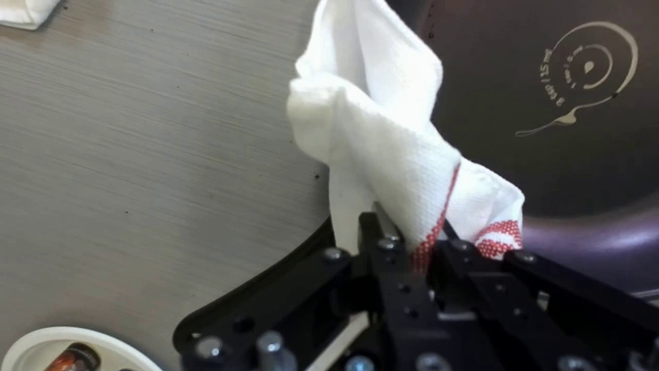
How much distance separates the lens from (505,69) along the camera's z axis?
0.271m

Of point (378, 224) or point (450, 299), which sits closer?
point (450, 299)

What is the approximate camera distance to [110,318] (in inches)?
15.62

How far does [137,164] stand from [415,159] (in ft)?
0.942

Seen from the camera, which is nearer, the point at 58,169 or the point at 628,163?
the point at 628,163

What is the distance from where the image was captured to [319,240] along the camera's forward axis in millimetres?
254

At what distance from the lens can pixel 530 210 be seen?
0.971 ft

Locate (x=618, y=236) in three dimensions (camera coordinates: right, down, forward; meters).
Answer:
(0.216, 0.038, 0.283)

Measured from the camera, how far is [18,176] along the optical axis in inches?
14.10

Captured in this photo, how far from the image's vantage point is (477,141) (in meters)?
0.288

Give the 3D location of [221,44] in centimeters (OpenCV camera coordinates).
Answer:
(-8.5, -11.1, 29.5)

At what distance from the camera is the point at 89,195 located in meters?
0.354

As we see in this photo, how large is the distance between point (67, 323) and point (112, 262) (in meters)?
0.105

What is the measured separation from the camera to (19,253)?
15.21 inches

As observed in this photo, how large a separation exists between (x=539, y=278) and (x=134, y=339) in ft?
1.369

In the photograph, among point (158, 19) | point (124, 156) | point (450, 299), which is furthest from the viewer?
point (124, 156)

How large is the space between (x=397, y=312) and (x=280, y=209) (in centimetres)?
24.8

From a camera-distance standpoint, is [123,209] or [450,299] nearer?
[450,299]

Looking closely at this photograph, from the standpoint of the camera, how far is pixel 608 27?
0.832 ft

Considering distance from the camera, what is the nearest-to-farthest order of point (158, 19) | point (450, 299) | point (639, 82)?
point (450, 299)
point (639, 82)
point (158, 19)

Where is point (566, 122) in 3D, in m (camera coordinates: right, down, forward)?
(0.172, -0.047, 0.275)

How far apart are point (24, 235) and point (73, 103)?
15.6cm

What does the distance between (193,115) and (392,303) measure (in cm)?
27.3
